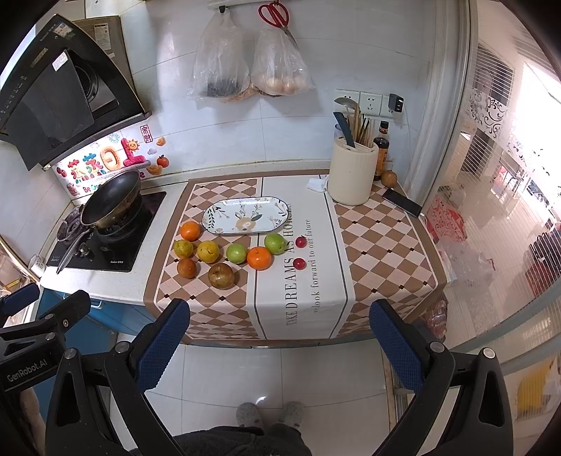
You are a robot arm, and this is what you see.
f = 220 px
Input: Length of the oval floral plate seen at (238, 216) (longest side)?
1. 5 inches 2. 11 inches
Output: 2. 11 inches
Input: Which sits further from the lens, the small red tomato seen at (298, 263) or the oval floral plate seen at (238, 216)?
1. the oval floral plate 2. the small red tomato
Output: 1. the oval floral plate
